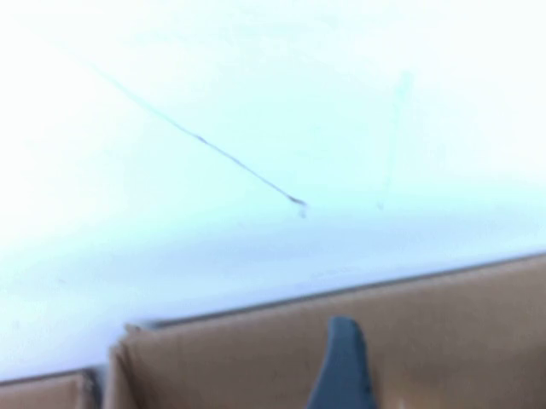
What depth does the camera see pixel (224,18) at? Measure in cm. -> About 22.7 cm
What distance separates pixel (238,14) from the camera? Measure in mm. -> About 228 mm
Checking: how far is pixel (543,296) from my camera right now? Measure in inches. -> About 11.4 in
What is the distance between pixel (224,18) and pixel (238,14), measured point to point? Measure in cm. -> About 0.6 cm
